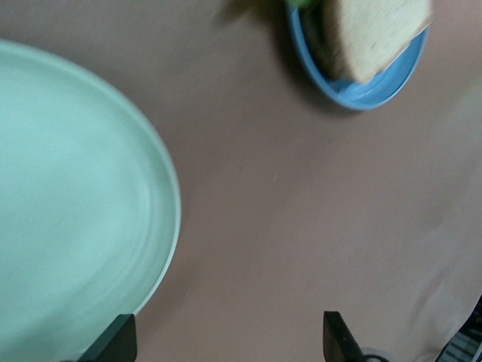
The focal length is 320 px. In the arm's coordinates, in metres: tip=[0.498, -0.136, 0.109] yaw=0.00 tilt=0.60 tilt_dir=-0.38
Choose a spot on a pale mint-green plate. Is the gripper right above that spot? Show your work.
Pale mint-green plate: pixel (84, 196)
Spot straight below the gripper: (170, 251)
Error right in the image ≈ -0.051 m
Error up in the image ≈ 0.049 m
Image right, in the arm's axes = (cos(yaw), sin(yaw)) = (cos(0.00), sin(0.00)) = (1.000, 0.000)
Image up, in the arm's axes = (-sin(yaw), cos(yaw)) = (0.000, 1.000)
Move = error right * image right + error up * image up = -0.051 * (1.000, 0.000) + 0.049 * (0.000, 1.000) = (-0.051, 0.049) m
Target = tip + move = (0.498, -0.136) + (-0.051, 0.049) = (0.447, -0.087) m
Length of the move = sqrt((-0.051)^2 + 0.049^2) = 0.071 m
Lined up (within 0.02 m)? 0.071 >= 0.02, so no
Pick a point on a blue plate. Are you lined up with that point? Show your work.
Blue plate: pixel (353, 96)
Spot straight below the gripper: (170, 251)
Error right in the image ≈ 0.208 m
Error up in the image ≈ 0.112 m
Image right, in the arm's axes = (cos(yaw), sin(yaw)) = (cos(0.00), sin(0.00)) = (1.000, 0.000)
Image up, in the arm's axes = (-sin(yaw), cos(yaw)) = (0.000, 1.000)
Move = error right * image right + error up * image up = 0.208 * (1.000, 0.000) + 0.112 * (0.000, 1.000) = (0.208, 0.112) m
Target = tip + move = (0.498, -0.136) + (0.208, 0.112) = (0.706, -0.024) m
Length of the move = sqrt(0.208^2 + 0.112^2) = 0.236 m
Lined up (within 0.02 m)? 0.236 >= 0.02, so no
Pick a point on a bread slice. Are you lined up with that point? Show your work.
Bread slice: pixel (368, 33)
Spot straight below the gripper: (170, 251)
Error right in the image ≈ 0.180 m
Error up in the image ≈ 0.162 m
Image right, in the arm's axes = (cos(yaw), sin(yaw)) = (cos(0.00), sin(0.00)) = (1.000, 0.000)
Image up, in the arm's axes = (-sin(yaw), cos(yaw)) = (0.000, 1.000)
Move = error right * image right + error up * image up = 0.180 * (1.000, 0.000) + 0.162 * (0.000, 1.000) = (0.180, 0.162) m
Target = tip + move = (0.498, -0.136) + (0.180, 0.162) = (0.678, 0.026) m
Length of the move = sqrt(0.180^2 + 0.162^2) = 0.242 m
Lined up (within 0.02 m)? 0.242 >= 0.02, so no
